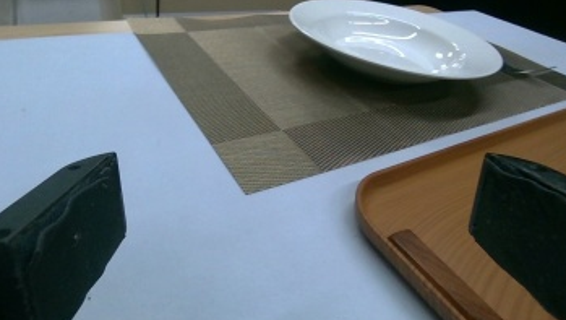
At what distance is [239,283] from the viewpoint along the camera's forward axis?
15.8 cm

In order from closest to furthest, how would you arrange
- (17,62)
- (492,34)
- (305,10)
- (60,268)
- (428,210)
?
(60,268), (428,210), (17,62), (305,10), (492,34)

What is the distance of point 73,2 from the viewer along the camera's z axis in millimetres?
2306

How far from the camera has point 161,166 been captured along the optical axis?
0.685 feet

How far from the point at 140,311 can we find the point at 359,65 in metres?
0.257

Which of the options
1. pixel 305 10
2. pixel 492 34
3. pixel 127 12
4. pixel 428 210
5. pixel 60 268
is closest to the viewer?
pixel 60 268

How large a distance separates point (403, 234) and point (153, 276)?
0.121 metres

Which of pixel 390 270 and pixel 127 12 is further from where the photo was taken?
pixel 127 12

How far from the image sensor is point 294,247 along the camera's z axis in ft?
0.586

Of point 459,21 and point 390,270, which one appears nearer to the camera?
point 390,270

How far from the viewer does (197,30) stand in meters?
0.395

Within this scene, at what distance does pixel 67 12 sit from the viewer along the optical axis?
7.057 feet

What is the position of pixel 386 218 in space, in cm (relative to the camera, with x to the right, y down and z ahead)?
(5.8, 3.3, 20.1)

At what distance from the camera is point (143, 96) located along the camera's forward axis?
0.869 ft

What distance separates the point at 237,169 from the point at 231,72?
0.137 m

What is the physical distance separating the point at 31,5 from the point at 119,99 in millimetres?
2616

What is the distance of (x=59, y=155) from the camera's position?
201mm

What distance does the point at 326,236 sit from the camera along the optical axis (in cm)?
18.8

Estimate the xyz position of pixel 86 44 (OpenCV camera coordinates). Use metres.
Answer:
(-0.187, -0.110, 0.321)

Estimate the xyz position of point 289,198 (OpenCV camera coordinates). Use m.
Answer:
(0.003, 0.023, 0.206)

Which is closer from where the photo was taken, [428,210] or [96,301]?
[96,301]

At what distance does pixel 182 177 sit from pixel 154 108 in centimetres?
8.0
